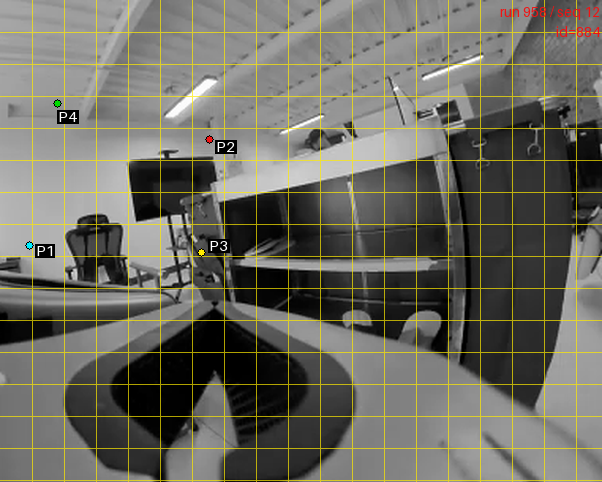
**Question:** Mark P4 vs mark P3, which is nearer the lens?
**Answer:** mark P3

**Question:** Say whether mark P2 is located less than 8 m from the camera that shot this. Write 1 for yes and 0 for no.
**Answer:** 1

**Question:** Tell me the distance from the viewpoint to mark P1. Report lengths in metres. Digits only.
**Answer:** 1.72

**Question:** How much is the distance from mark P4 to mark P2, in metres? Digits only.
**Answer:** 2.93

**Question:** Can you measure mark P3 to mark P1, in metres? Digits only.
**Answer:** 2.94

